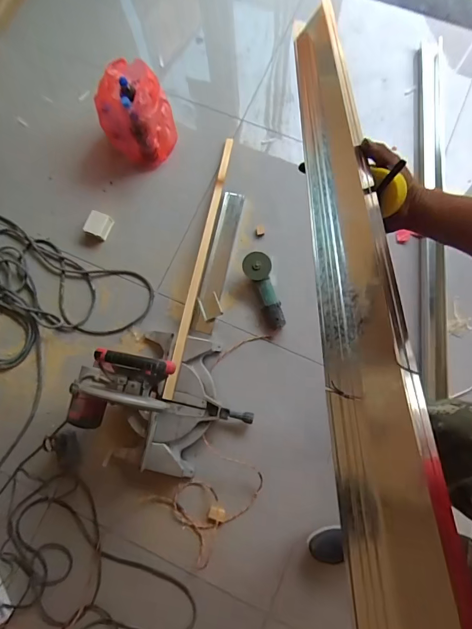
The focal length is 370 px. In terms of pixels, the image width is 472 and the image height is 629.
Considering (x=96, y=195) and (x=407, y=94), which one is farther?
(x=407, y=94)

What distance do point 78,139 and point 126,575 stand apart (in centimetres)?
155.9

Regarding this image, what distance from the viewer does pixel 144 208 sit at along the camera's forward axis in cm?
143.2

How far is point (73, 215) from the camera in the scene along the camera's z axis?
1.387 m

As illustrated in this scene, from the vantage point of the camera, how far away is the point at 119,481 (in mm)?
1241

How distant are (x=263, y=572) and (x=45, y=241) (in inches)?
54.19

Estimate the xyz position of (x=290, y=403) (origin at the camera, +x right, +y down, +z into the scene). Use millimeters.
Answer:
(188, 307, 1276)

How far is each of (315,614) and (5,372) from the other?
4.256 ft

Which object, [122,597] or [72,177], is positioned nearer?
[122,597]

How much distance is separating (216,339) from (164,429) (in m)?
0.347

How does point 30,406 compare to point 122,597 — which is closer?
point 122,597

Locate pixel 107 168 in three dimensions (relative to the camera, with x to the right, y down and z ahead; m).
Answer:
(-0.490, -0.557, 1.409)

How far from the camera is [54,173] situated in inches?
55.81

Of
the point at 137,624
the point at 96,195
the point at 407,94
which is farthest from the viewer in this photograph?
the point at 407,94

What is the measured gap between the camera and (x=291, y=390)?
1.296 m

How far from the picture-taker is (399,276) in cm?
127.3

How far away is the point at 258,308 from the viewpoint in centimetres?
134.2

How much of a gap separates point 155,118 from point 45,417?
3.650 feet

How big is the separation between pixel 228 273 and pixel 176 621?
114.0 centimetres

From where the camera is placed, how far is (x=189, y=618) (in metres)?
1.149

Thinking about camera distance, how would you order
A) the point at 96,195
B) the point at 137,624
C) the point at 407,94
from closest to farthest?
the point at 137,624 < the point at 96,195 < the point at 407,94

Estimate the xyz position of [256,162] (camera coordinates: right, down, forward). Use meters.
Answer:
(0.091, -0.674, 1.638)

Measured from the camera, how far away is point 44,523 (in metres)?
1.211
